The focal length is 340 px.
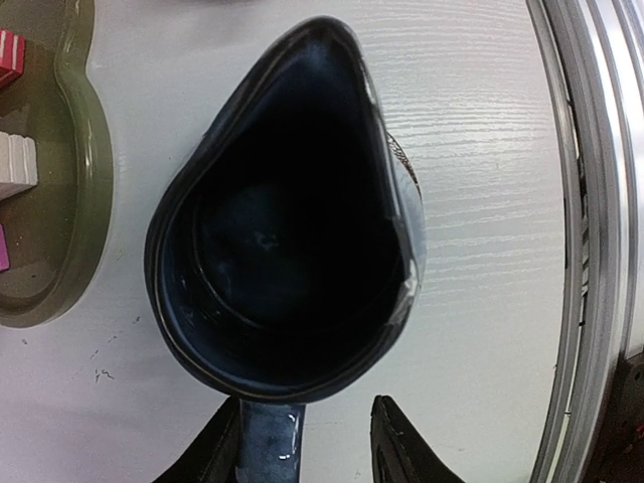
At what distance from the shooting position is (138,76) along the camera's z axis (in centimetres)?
14.6

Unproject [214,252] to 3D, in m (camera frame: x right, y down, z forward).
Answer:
(-0.037, 0.006, 0.128)

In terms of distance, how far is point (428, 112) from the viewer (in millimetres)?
147

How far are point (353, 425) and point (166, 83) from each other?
200mm

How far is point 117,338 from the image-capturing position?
159 millimetres

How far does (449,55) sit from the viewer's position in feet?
0.474

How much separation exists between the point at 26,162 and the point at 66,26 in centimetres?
7.7

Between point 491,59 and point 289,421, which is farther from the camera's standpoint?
point 491,59

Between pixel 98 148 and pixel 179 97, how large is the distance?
4.7cm

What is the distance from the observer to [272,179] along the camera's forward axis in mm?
127

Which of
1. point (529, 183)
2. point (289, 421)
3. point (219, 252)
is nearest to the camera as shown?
point (289, 421)

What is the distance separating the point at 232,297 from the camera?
0.431 feet

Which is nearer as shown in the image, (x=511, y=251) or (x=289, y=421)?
(x=289, y=421)

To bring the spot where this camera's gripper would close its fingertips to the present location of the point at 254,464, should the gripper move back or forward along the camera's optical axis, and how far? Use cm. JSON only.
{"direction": "back", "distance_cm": 1.9}

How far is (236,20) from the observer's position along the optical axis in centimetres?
14.3

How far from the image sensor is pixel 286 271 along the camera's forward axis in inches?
5.30

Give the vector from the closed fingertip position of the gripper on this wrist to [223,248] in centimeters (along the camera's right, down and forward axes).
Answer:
(-3.4, -4.8, 3.6)

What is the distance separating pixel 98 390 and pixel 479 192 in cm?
23.8

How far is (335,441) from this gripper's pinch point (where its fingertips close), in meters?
0.095

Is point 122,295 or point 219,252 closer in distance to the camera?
point 219,252

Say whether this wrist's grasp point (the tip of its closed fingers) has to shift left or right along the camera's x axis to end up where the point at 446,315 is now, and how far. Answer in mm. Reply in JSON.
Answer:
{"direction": "right", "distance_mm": 66}

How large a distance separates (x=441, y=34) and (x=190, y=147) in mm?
135

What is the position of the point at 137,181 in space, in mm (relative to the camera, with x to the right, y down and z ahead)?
(-85, -26, 151)

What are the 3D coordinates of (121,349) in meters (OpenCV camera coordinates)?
(-0.104, 0.062, 0.160)

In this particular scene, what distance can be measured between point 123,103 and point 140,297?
3.91 inches

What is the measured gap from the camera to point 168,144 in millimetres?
149

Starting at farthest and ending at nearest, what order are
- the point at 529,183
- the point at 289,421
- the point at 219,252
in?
1. the point at 529,183
2. the point at 219,252
3. the point at 289,421
